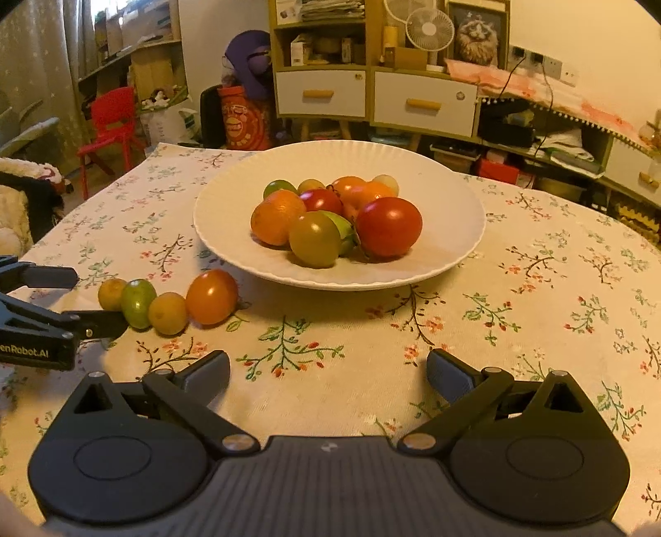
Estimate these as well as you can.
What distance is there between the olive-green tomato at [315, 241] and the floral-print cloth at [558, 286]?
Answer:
It comes to 18.1cm.
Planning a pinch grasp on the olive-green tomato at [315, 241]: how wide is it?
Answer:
3.1cm
